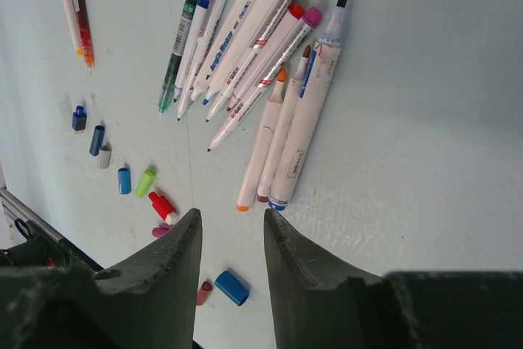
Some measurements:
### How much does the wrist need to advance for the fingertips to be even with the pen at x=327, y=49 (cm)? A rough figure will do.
8 centimetres

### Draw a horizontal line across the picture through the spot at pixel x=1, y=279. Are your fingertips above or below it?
above

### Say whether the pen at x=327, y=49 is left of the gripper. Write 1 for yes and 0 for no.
0

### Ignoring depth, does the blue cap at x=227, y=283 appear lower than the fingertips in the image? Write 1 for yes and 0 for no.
1

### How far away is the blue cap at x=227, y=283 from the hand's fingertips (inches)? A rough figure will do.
6 inches

